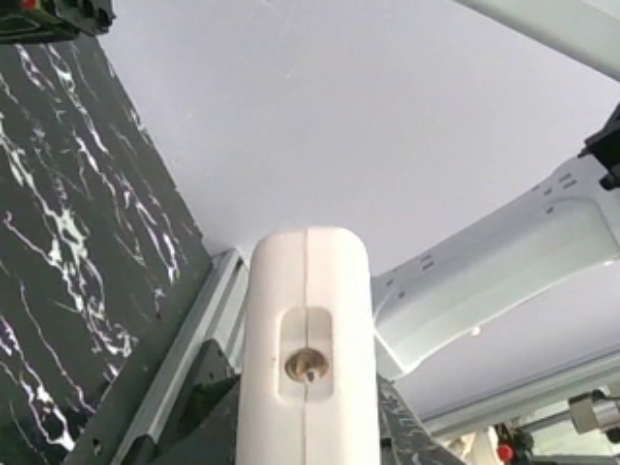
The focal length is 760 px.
pixel (448, 423) distance from viewpoint	89.4 cm
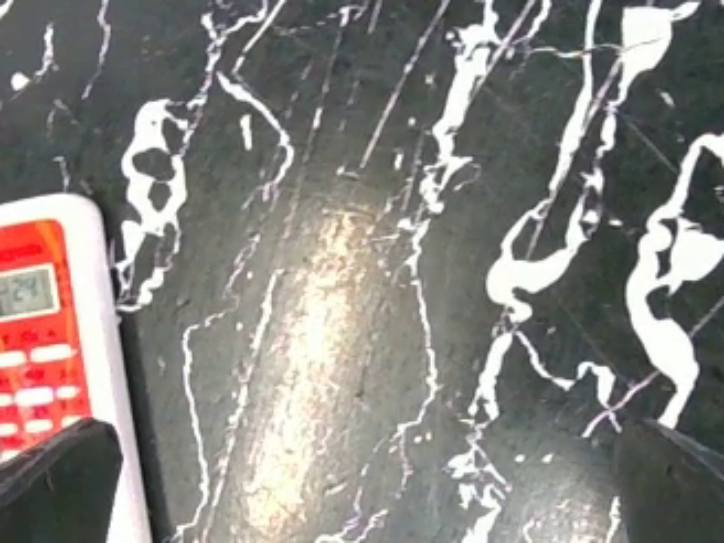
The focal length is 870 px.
pixel (237, 338) distance from viewpoint	28.5 cm
